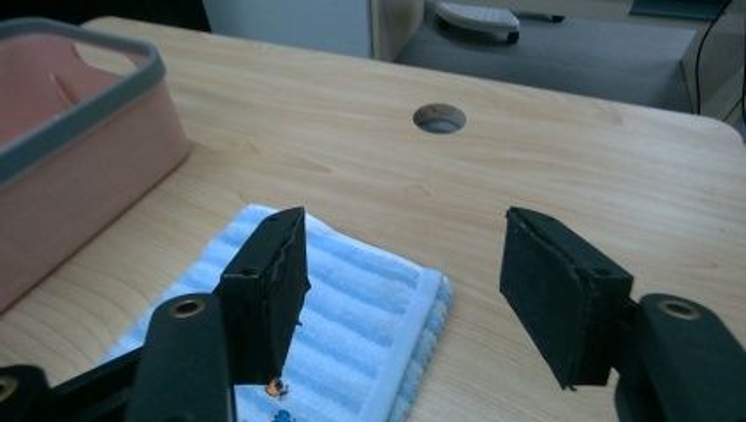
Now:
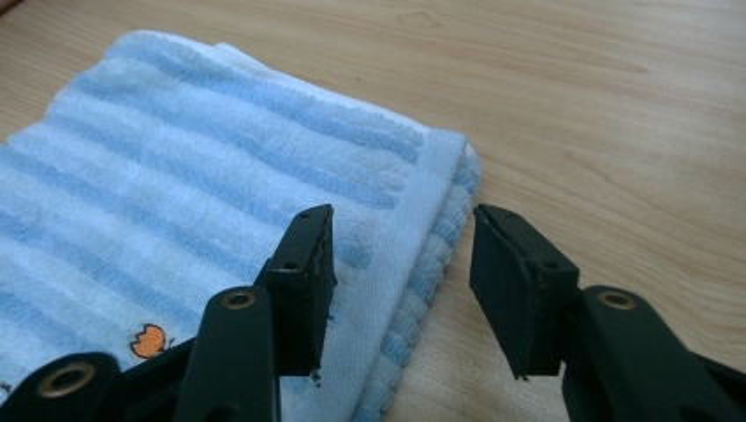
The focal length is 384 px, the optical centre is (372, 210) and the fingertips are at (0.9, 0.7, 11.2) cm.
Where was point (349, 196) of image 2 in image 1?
[379, 306]
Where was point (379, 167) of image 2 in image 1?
[395, 290]
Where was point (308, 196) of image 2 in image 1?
[356, 305]
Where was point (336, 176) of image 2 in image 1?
[372, 294]
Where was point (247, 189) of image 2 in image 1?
[321, 301]
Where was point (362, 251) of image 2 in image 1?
[387, 337]
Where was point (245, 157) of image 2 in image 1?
[320, 283]
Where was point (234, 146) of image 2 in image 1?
[314, 277]
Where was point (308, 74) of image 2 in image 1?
[350, 227]
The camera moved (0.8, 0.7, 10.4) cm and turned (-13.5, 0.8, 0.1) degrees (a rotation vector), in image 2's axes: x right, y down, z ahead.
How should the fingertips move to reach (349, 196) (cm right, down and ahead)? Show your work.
In image 1: (379, 306)
Lens distortion: small
Corrected for the turn = (379, 306) rotated by (13.5, -0.8, -0.1) degrees = (374, 214)
Parallax in x = 374 − 349 = 25 px
Pixels from centre = 374 − 372 = 2 px
Depth = (focal length × move right − pixels from centre × move ahead) ÷ parallax = (384 × 0.8 − 2 × 10.4) ÷ 25 = (307.2 − 20.8) ÷ 25 = 286.4 ÷ 25 = 11.5 cm
Right of the camera = (x − centre x) × depth ÷ focal length = (349 − 372) × 11.5 ÷ 384 = -0.7 cm
Down from the camera = (y − centre y) × depth ÷ focal length = (196 − 210) × 11.5 ÷ 384 = -0.4 cm
Offset = (right, down, depth) − fingertips = (-0.7, -0.4, 11.5) − (0.9, 0.7, 11.2) = (-1.6, -1.1, 0.3) cm
If I closed now, would that point be between the fingertips? yes
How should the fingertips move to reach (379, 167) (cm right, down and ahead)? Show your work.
In image 1: (395, 290)
Lens distortion: small
Corrected for the turn = (395, 290) rotated by (13.5, -0.8, -0.1) degrees = (389, 198)
Parallax in y = 198 − 167 = 31 px
Pixels from centre = 198 − 210 = -12 px
Depth = (focal length × move down − pixels from centre × move ahead) ÷ parallax = (384 × 0.7 − (-12) × 10.4) ÷ 31 = (268.8 − (-124.8)) ÷ 31 = 393.6 ÷ 31 = 12.7 cm
Right of the camera = (x − centre x) × depth ÷ focal length = (379 − 372) × 12.7 ÷ 384 = 0.2 cm
Down from the camera = (y − centre y) × depth ÷ focal length = (167 − 210) × 12.7 ÷ 384 = -1.4 cm
Offset = (right, down, depth) − fingertips = (0.2, -1.4, 12.7) − (0.9, 0.7, 11.2) = (-0.7, -2.1, 1.5) cm
If I closed now, would that point be between the fingertips? no
